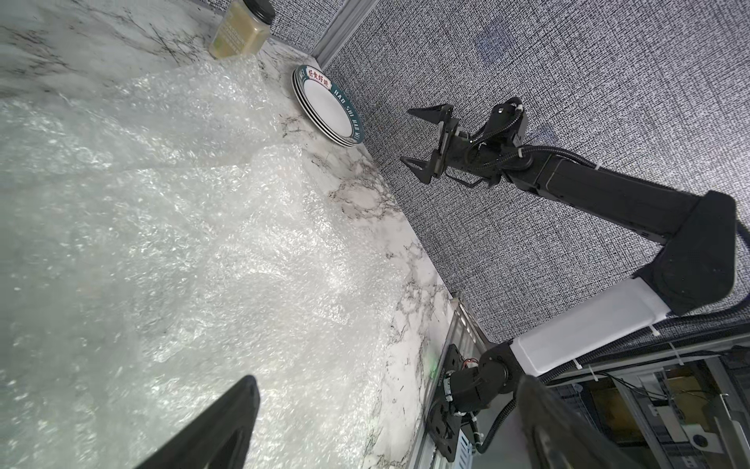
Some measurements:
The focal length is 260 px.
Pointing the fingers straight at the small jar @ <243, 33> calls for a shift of 18.8 centimeters to the left and 15.9 centimeters up.
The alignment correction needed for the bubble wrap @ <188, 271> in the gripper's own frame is 17.8 centimeters to the left and 4.8 centimeters down.
